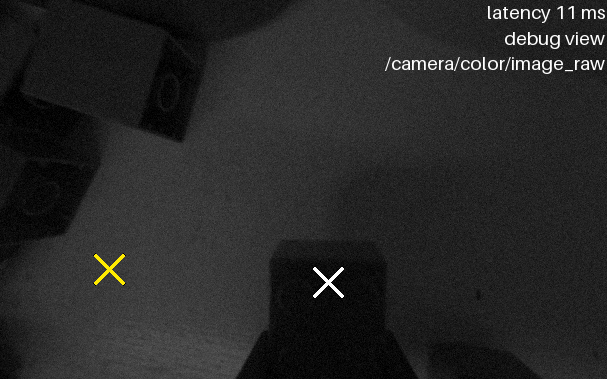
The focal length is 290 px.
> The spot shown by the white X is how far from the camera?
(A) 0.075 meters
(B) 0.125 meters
(A)
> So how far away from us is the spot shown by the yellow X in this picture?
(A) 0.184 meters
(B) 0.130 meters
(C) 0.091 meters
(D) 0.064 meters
(B)
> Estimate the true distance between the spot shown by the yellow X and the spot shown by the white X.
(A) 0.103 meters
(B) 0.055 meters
(A)
